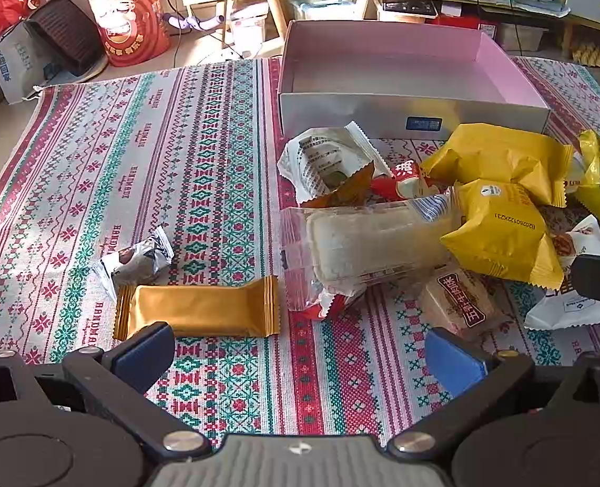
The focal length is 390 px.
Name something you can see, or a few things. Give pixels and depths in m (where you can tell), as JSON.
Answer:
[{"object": "gold bar", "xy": [202, 309], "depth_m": 0.228}, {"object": "patterned cloth", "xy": [186, 152], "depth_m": 0.338}, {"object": "clear-wrapped cake", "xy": [365, 246]}, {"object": "empty pink-lined box", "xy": [409, 112], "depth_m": 0.307}, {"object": "small silver packet", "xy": [136, 259], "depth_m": 0.244}]

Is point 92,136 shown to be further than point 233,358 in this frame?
Yes

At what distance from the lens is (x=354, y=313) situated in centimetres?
23.5

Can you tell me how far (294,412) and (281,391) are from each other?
0.046 feet

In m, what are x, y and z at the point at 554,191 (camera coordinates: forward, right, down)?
(0.229, 0.176, -0.035)

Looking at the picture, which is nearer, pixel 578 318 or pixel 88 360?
pixel 88 360

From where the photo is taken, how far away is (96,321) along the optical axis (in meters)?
0.23

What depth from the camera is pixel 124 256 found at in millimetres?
245

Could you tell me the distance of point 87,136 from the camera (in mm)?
368

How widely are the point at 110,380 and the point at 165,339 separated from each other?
0.05m

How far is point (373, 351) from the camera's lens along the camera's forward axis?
21.7cm

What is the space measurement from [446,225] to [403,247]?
3.2 cm

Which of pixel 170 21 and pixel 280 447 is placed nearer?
pixel 280 447

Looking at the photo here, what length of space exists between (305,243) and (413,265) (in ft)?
0.20

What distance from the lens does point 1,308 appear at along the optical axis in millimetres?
237

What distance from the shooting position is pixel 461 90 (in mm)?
387

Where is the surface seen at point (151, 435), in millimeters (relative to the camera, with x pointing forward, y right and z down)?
(61, -27, 35)

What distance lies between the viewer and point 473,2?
3.298ft
